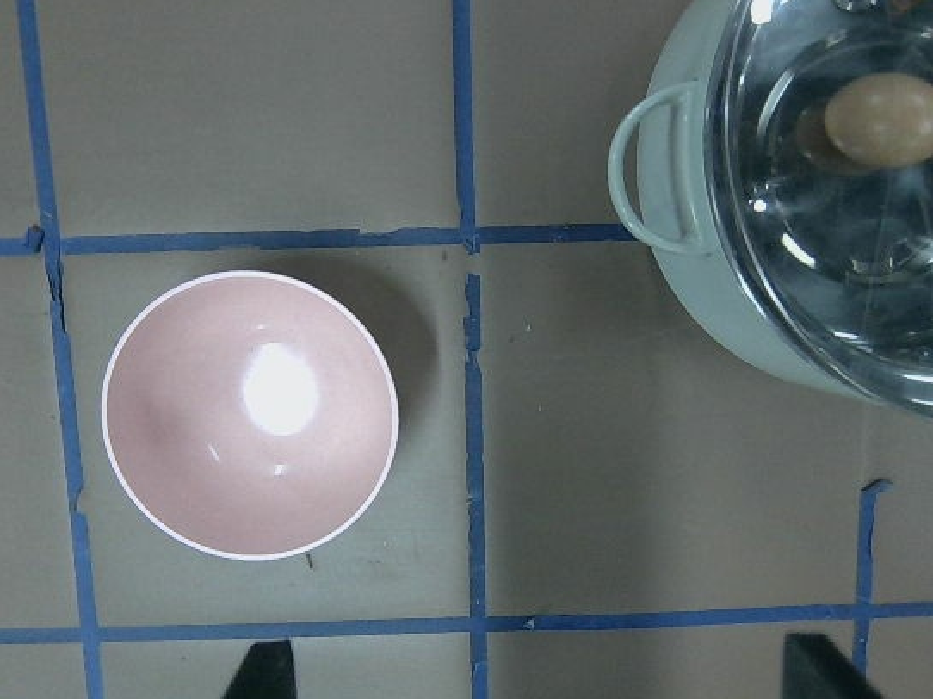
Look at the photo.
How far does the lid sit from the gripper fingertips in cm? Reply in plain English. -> The fingertips are 32.5 cm from the lid.
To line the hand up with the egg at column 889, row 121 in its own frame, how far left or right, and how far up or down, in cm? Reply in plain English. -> It's 17.1 cm right and 14.7 cm up.
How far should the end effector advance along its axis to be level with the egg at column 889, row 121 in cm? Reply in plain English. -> Something like 20.4 cm.
